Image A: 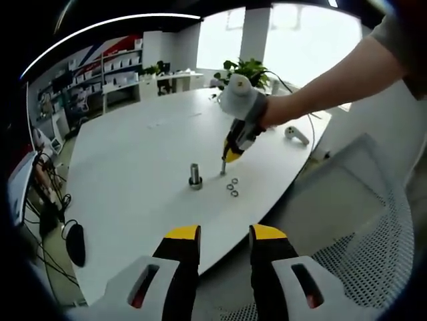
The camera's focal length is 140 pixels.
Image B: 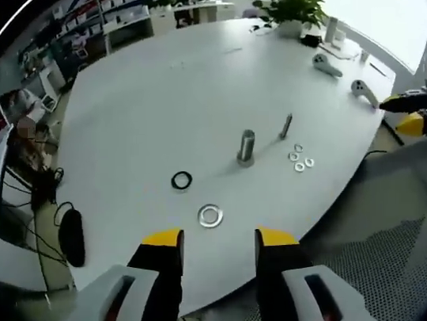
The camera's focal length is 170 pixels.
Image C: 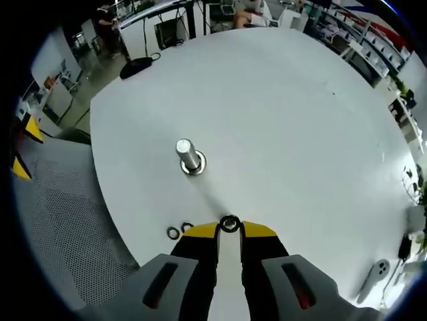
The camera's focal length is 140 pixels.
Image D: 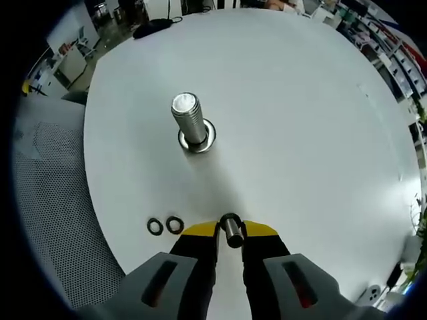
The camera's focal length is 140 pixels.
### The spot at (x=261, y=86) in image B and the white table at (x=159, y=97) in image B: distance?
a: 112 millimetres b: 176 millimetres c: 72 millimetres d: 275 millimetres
d

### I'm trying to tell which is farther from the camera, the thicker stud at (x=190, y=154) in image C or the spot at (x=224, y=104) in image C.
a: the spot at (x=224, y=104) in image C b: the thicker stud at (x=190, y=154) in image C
a

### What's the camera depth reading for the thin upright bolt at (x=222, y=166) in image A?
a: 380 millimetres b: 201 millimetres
a

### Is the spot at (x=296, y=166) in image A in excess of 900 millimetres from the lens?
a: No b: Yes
a

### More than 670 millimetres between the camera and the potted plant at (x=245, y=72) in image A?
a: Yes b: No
a

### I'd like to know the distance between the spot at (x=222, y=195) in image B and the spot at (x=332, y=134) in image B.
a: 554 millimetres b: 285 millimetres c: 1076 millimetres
b

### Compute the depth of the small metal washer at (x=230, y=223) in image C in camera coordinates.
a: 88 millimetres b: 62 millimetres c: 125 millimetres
c

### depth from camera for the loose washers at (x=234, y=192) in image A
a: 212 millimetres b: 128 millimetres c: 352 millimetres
c

